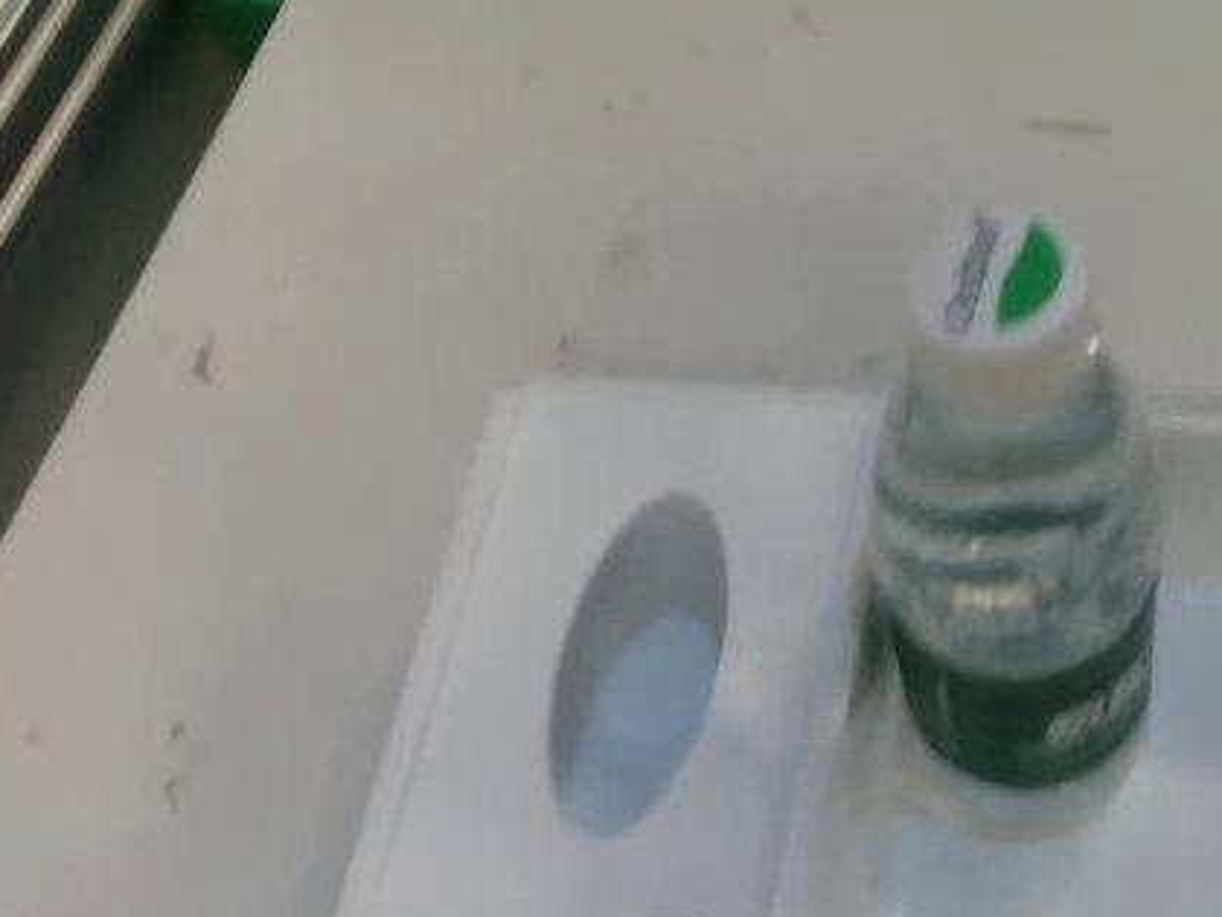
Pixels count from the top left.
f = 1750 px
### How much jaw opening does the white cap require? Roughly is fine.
around 3 cm

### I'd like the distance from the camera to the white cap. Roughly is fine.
around 29 cm

